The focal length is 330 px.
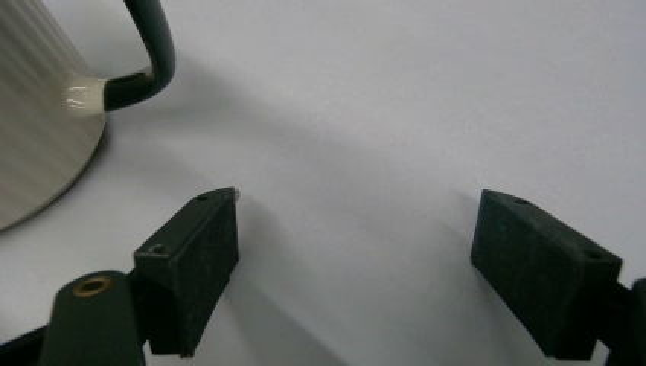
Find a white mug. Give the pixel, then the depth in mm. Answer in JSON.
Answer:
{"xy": [38, 107], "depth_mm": 92}

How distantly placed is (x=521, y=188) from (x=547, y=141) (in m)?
0.03

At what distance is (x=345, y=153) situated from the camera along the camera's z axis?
0.399ft

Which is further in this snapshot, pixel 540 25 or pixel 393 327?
pixel 540 25

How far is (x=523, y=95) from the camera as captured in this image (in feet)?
0.45

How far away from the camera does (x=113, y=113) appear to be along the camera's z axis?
5.17 inches

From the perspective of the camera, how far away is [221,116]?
13.0cm

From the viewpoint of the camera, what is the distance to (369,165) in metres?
0.12

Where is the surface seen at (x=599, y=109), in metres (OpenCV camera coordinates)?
(0.112, -0.030, 0.133)

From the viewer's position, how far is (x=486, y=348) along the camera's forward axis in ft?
0.29

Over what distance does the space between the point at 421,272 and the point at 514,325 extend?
2.8 centimetres

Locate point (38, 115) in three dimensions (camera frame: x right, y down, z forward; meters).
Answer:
(-0.080, -0.019, 0.092)

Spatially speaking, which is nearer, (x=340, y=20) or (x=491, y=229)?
(x=491, y=229)

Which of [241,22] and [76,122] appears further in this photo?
[241,22]

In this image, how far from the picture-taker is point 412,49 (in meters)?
0.15

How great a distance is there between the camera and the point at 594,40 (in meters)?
0.15

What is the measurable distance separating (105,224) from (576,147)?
6.66 inches

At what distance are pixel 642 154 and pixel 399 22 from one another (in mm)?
112
